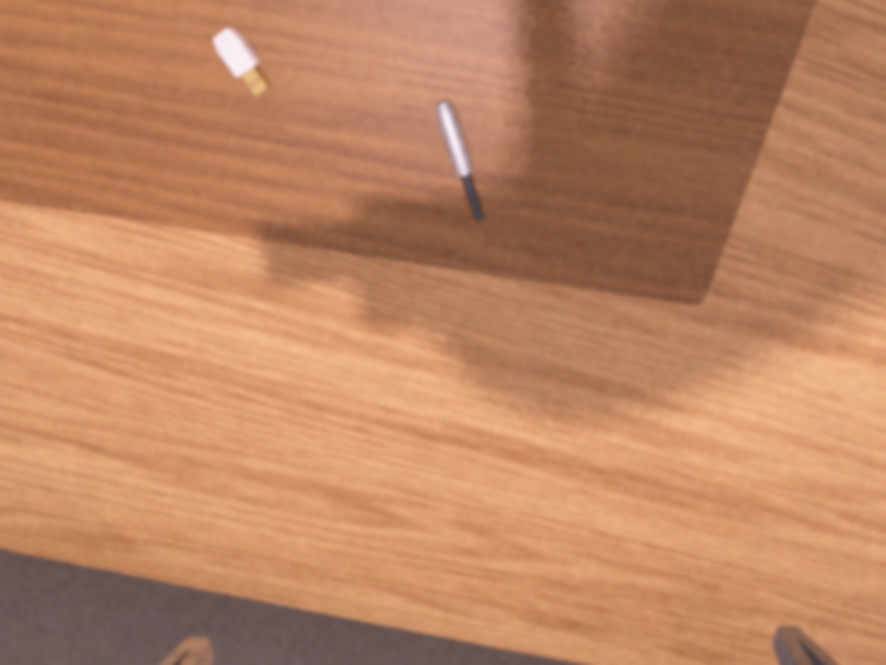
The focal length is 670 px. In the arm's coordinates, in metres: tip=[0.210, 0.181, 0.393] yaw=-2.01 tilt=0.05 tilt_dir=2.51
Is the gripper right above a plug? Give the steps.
Plug: at (459, 154)
Spot straight below the gripper: (493, 166)
Gap right in the image ≈ -0.018 m
Gap up in the image ≈ 0.010 m
Image right, in the arm's axes = (cos(yaw), sin(yaw)) = (cos(-2.01), sin(-2.01)) = (-0.425, -0.905)
Image up, in the arm's axes = (-sin(yaw), cos(yaw)) = (0.905, -0.425)
Move = gap right * image right + gap up * image up = -0.018 * (-0.425, -0.905) + 0.010 * (0.905, -0.425) = (0.017, 0.012) m
New position = tip + move = (0.210, 0.181) + (0.017, 0.012) = (0.227, 0.193) m
Distance to move = sqrt(0.017^2 + 0.012^2) = 0.021 m
Lined up (within 0.02 m)? 0.021 >= 0.02, so no
